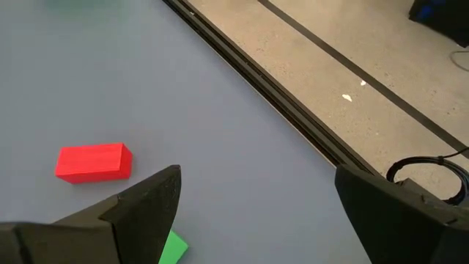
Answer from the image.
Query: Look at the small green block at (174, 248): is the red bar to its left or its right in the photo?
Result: Left
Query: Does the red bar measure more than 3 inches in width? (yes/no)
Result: No
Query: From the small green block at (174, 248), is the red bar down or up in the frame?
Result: Up
